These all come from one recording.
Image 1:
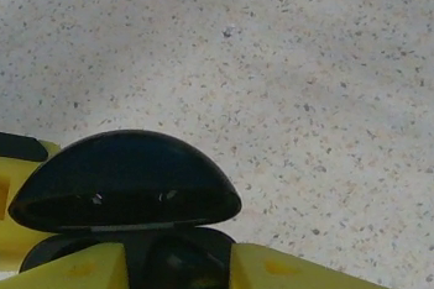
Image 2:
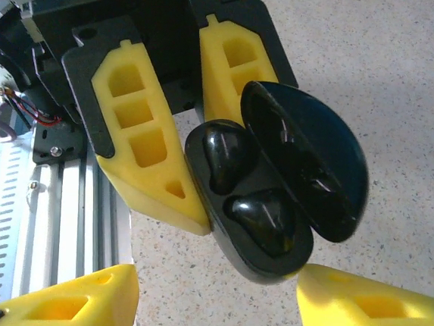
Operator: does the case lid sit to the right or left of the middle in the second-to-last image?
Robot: left
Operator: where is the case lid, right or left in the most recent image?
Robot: right
